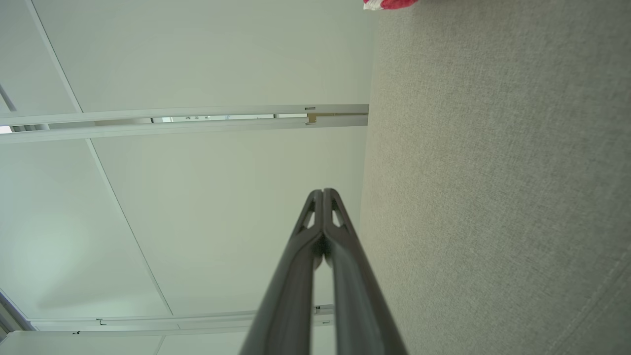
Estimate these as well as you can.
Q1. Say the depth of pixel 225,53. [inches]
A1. Measured from the camera, pixel 225,53 is 27.9 inches away.

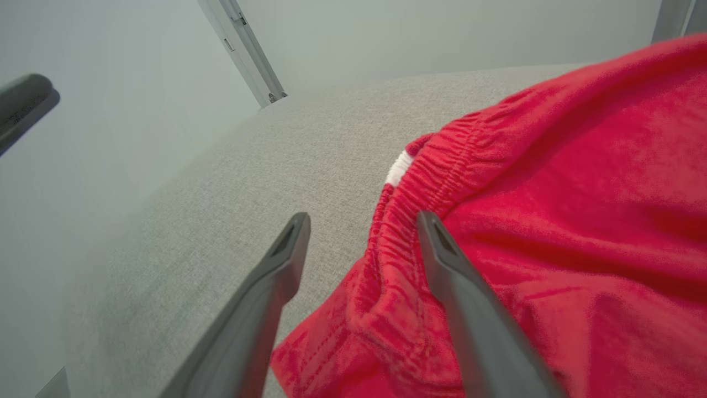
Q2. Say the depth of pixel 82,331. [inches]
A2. Measured from the camera, pixel 82,331 is 9.3 inches away.

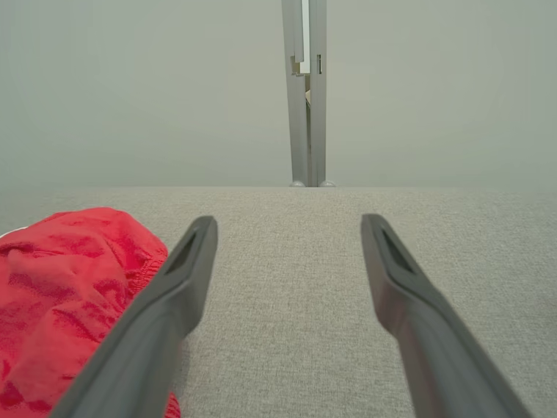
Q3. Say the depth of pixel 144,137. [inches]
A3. Measured from the camera, pixel 144,137 is 31.5 inches away.

